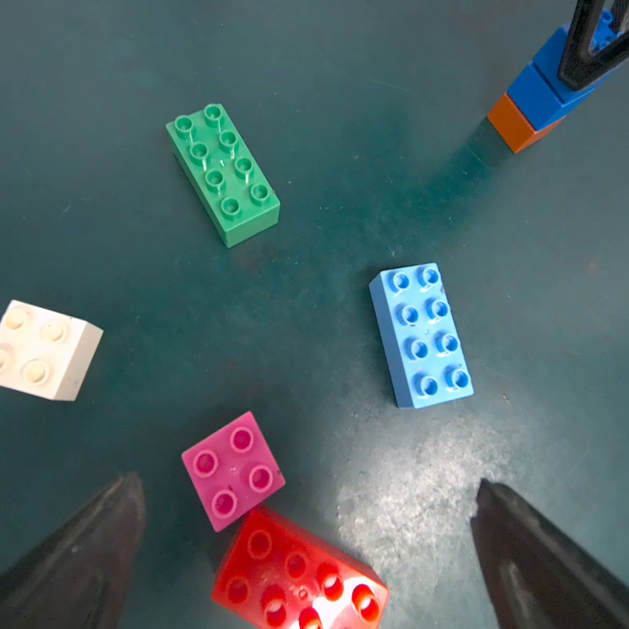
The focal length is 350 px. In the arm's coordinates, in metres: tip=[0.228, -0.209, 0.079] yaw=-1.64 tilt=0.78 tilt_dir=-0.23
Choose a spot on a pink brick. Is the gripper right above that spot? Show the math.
Pink brick: pixel (232, 468)
Going straight down, the gripper lands at: (287, 472)
Error right in the picture ≈ -0.023 m
Error up in the picture ≈ 0.003 m
Picture right, in the arm's axes = (cos(yaw), sin(yaw)) = (cos(-1.64), sin(-1.64)) = (-0.069, -0.998)
Picture up, in the arm's axes = (-sin(yaw), cos(yaw)) = (0.998, -0.069)
Move = error right * picture right + error up * picture up = -0.023 * (-0.069, -0.998) + 0.003 * (0.998, -0.069) = (0.005, 0.023) m
Goal = tip + move = (0.228, -0.209) + (0.005, 0.023) = (0.233, -0.186) m
Distance to move = sqrt(0.005^2 + 0.023^2) = 0.024 m
Lined up (within 0.02 m)? 0.024 >= 0.02, so no
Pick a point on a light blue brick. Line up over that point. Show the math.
Light blue brick: pixel (421, 339)
Going straight down, the gripper lands at: (287, 472)
Error right in the picture ≈ 0.059 m
Error up in the picture ≈ 0.054 m
Picture right, in the arm's axes = (cos(yaw), sin(yaw)) = (cos(-1.64), sin(-1.64)) = (-0.069, -0.998)
Picture up, in the arm's axes = (-sin(yaw), cos(yaw)) = (0.998, -0.069)
Move = error right * picture right + error up * picture up = 0.059 * (-0.069, -0.998) + 0.054 * (0.998, -0.069) = (0.050, -0.063) m
Goal = tip + move = (0.228, -0.209) + (0.050, -0.063) = (0.278, -0.272) m
Distance to move = sqrt(0.050^2 + (-0.063)^2) = 0.080 m
Lined up before the move (within 0.02 m)? 0.080 >= 0.02, so no
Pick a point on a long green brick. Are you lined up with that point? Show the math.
Long green brick: pixel (232, 186)
Going straight down, the gripper lands at: (287, 472)
Error right in the picture ≈ -0.032 m
Error up in the picture ≈ 0.124 m
Picture right, in the arm's axes = (cos(yaw), sin(yaw)) = (cos(-1.64), sin(-1.64)) = (-0.069, -0.998)
Picture up, in the arm's axes = (-sin(yaw), cos(yaw)) = (0.998, -0.069)
Move = error right * picture right + error up * picture up = -0.032 * (-0.069, -0.998) + 0.124 * (0.998, -0.069) = (0.126, 0.023) m
Goal = tip + move = (0.228, -0.209) + (0.126, 0.023) = (0.354, -0.186) m
Distance to move = sqrt(0.126^2 + 0.023^2) = 0.128 m
Lined up (within 0.02 m)? 0.128 >= 0.02, so no
